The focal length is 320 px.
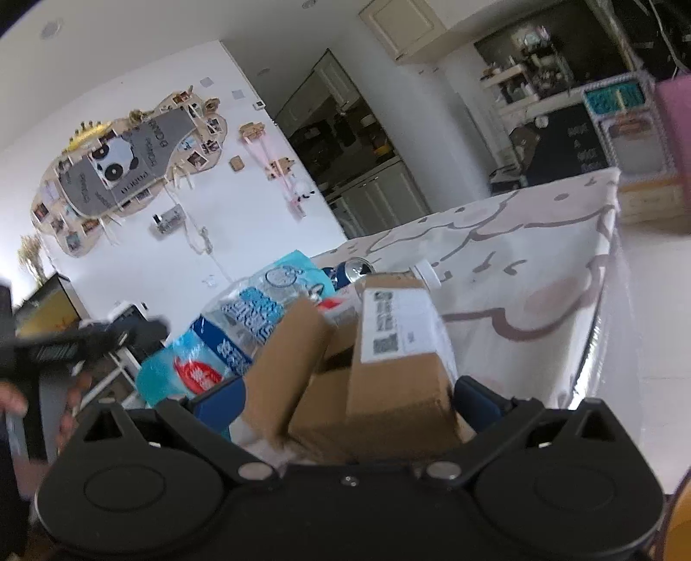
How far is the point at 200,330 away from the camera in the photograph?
30.6cm

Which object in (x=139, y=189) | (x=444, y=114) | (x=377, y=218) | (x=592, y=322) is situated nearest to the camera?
(x=592, y=322)

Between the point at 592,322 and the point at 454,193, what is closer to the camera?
the point at 592,322

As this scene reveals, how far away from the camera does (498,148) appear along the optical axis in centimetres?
207.3

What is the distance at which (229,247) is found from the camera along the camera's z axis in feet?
4.10

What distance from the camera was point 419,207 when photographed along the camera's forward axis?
97.87 inches

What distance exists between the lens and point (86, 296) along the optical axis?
3.009 ft

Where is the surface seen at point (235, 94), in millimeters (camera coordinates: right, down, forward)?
(-565, -981, 1240)

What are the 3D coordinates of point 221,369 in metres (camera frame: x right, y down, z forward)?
(-0.129, 0.068, 0.293)

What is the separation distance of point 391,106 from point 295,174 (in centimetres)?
116.1

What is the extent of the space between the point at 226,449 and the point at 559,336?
18.6 centimetres

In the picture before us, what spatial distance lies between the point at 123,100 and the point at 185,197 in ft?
1.99

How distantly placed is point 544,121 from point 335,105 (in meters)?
2.02

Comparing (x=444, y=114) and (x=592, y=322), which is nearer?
(x=592, y=322)

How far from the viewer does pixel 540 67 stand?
4.223 ft

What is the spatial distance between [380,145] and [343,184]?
691 millimetres

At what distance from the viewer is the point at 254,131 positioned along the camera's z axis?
1.27 metres

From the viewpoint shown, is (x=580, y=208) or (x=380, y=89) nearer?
(x=580, y=208)

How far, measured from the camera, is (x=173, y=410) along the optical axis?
0.256 feet

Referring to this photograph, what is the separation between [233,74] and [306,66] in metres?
1.28

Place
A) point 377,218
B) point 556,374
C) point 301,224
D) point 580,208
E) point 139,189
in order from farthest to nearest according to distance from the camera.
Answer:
1. point 377,218
2. point 301,224
3. point 139,189
4. point 580,208
5. point 556,374

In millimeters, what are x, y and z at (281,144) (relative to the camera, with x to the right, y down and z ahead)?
(-338, -735, 1375)

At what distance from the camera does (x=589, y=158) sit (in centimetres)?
135.3
